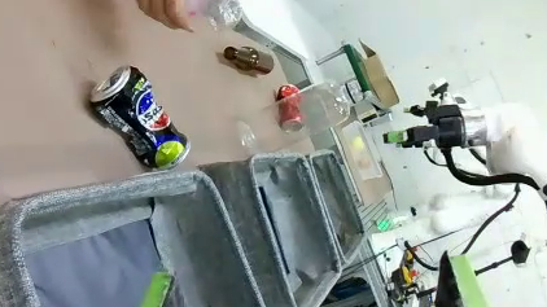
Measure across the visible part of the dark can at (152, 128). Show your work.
Physical size ≈ 13.0 cm
Edge pixels: (105, 81), (183, 159)
Size in pixels = sqrt((183 - 105)^2 + (159 - 81)^2) = 110 px
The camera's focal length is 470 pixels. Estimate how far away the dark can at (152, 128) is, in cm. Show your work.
Distance = focal length * physical size / size in pixels = 470 * 13.0 / 110 = 55.5 cm
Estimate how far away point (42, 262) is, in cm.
36.1
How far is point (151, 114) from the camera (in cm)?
53.4
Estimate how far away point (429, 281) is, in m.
2.612
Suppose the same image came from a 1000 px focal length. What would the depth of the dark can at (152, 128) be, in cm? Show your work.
Distance = focal length * physical size / size in pixels = 1000 * 13.0 / 110 = 118.2 cm
